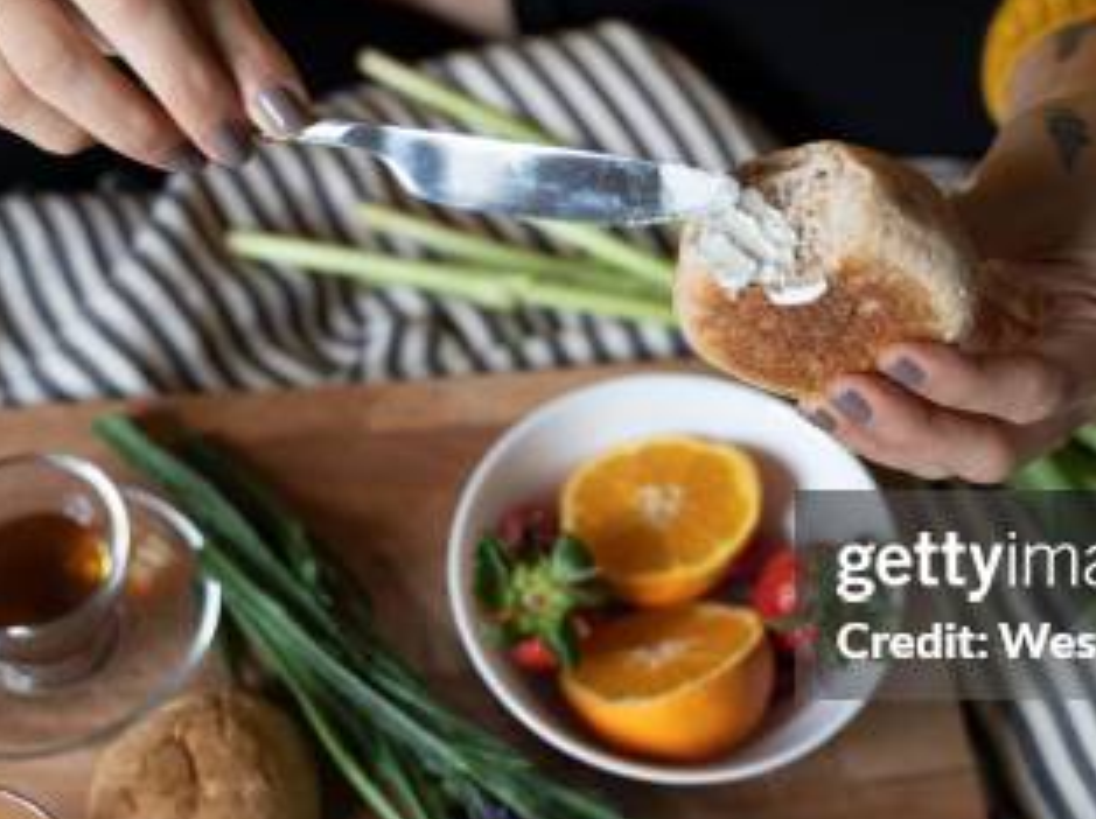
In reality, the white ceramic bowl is 0.148 m wide.
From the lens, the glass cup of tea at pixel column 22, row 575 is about 0.959 m away.
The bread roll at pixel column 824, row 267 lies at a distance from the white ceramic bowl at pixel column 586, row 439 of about 0.203 m.
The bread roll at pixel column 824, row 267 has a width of 0.086 m.
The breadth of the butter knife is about 0.020 m.
